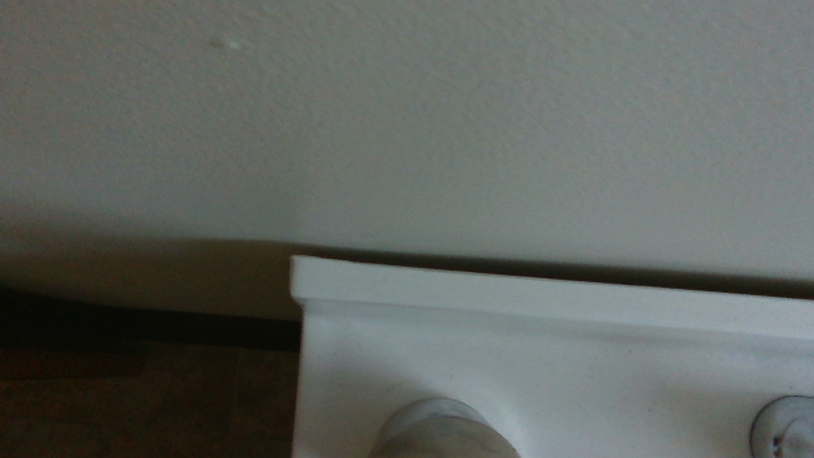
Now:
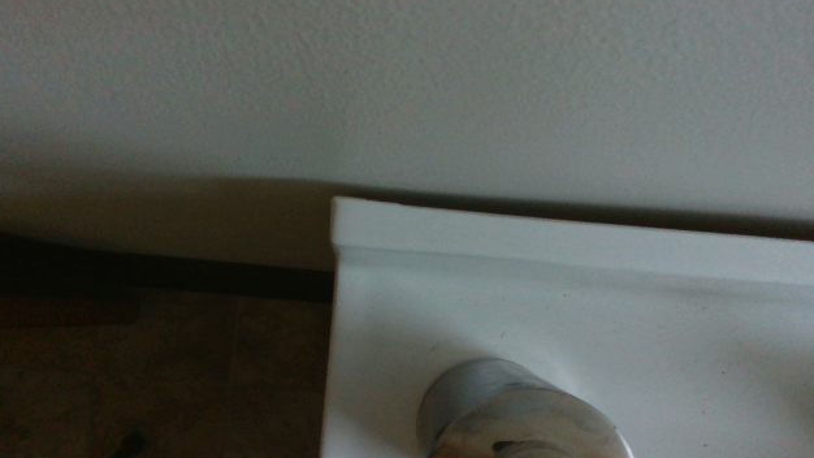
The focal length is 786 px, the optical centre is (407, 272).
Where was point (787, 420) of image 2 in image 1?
[708, 454]
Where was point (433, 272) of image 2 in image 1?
[387, 321]
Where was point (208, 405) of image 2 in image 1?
[209, 455]
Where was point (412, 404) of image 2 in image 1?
[370, 439]
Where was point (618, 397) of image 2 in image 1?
[555, 433]
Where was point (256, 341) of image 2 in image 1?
[256, 392]
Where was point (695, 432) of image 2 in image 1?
out of view
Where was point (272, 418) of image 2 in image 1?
out of view
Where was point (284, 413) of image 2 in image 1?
out of view
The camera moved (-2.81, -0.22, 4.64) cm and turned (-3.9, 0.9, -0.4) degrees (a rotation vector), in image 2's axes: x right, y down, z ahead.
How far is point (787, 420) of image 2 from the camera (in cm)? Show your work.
Match in image 1: (708, 454)
Lens distortion: small
Corrected for the turn = (708, 454) rotated by (3.9, -0.9, 0.4) degrees = (689, 400)
Disparity in x = 689 - 787 = -98 px
Pixels from centre = 689 - 407 = 282 px
Depth = (focal length * move right - pixels from centre * move ahead) / disparity = (786 * (-2.81) - 282 * 4.64) / (-98) = (-2208.66 - 1308.48) / (-98) = -3517.14 / (-98) = 35.9 cm
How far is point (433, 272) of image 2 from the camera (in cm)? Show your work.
Match in image 1: (387, 321)
Lens distortion: small
Corrected for the turn = (387, 321) rotated by (3.9, -0.9, 0.4) degrees = (375, 267)
Disparity in x = 375 - 433 = -58 px
Pixels from centre = 375 - 407 = -32 px
Depth = (focal length * move right - pixels from centre * move ahead) / disparity = (786 * (-2.81) - (-32) * 4.64) / (-58) = (-2208.66 - (-148.48)) / (-58) = -2060.18 / (-58) = 35.5 cm
